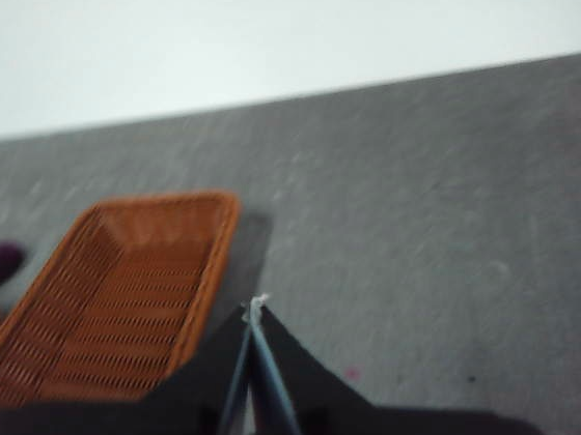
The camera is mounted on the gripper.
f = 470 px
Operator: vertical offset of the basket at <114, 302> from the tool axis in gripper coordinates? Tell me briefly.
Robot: Move 7.2 inches down.
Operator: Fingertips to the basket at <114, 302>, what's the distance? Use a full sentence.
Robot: The distance from the fingertips to the basket at <114, 302> is 15.5 inches.
